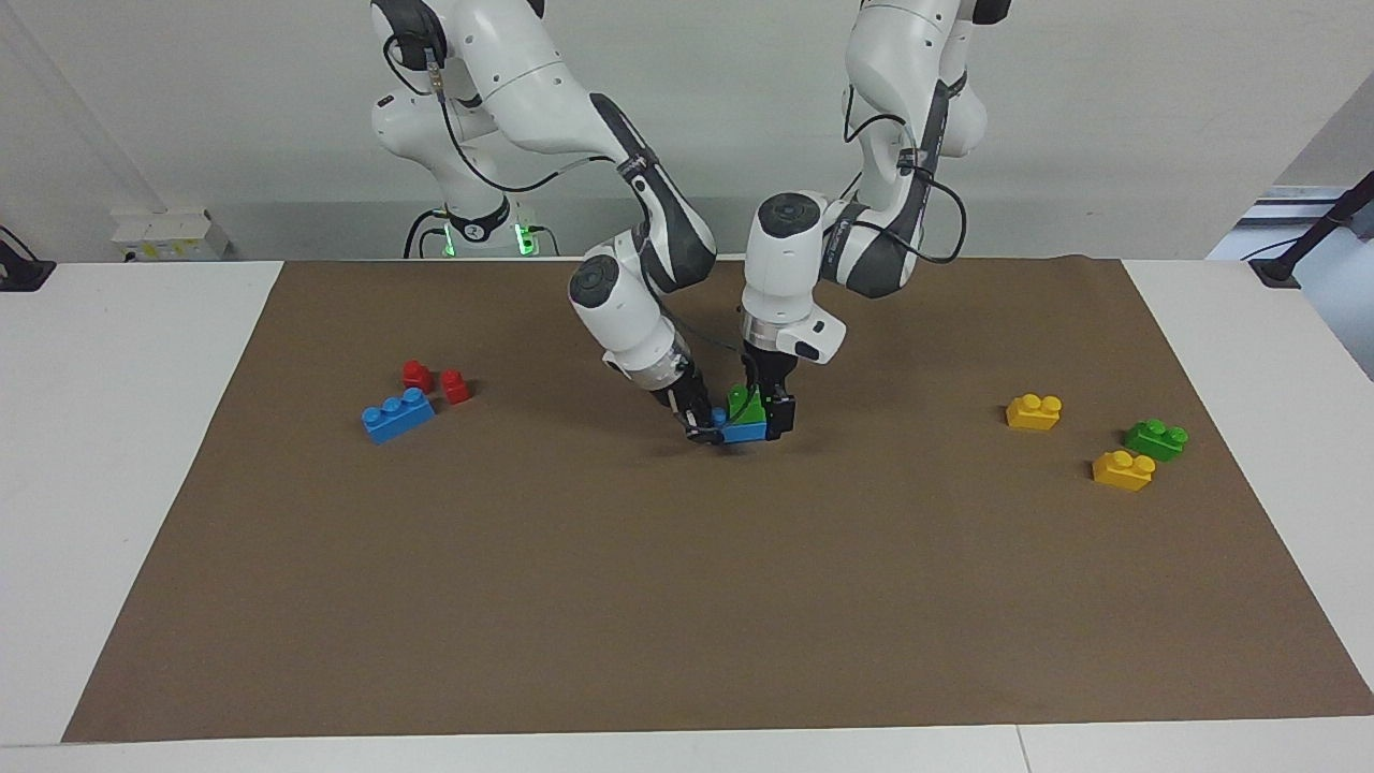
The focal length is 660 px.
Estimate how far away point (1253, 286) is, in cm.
124.3
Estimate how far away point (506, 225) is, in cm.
131.4
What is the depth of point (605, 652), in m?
0.834
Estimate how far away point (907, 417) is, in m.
1.044
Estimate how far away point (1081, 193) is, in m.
1.962
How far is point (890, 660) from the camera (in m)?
0.833
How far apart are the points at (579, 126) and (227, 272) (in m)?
0.835
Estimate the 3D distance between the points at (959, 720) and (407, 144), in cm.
116.7
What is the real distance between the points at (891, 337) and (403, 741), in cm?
92.3
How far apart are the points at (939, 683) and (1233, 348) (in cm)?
84.3
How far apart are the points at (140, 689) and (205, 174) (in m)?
1.492
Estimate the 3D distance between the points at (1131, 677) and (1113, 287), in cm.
71.4
